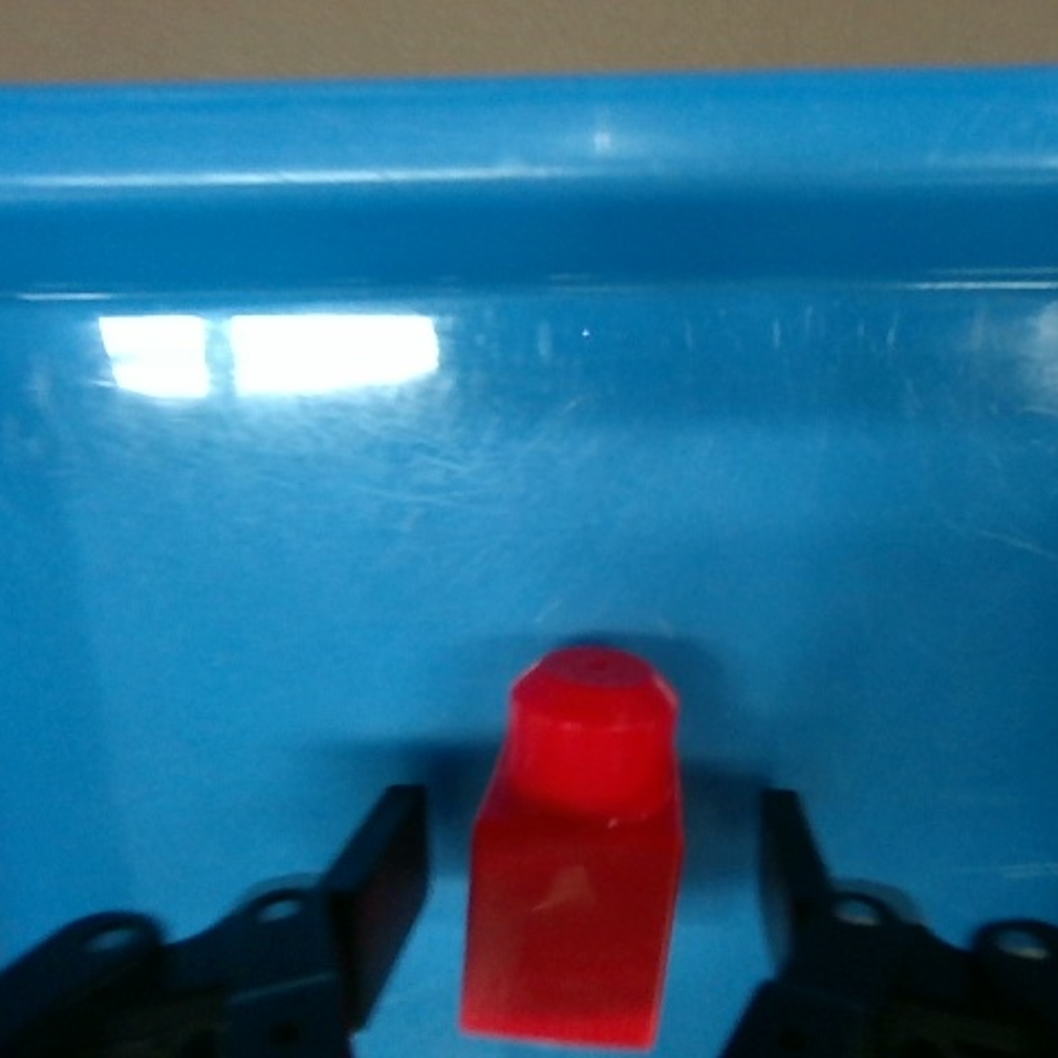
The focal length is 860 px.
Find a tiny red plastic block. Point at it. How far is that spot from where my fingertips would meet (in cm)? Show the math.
Where the fingertips would meet: pixel (590, 861), depth ≈ 16.4 cm
Tiny red plastic block: pixel (574, 884), depth ≈ 12.5 cm
Ahead = object depth - fingertip depth = 12.5 - 16.4 = -3.9 cm
Right of the fingertips ≈ 0.0 cm
Down from the fingertips ≈ -1.1 cm
Total distance = sqrt(ahead^2 + right^2 + down^2) = sqrt((-3.9)^2 + 0.0^2 + (-1.1)^2) = 4.1 cm
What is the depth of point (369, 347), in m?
0.136
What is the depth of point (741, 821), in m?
0.157
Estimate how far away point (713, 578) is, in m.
0.145
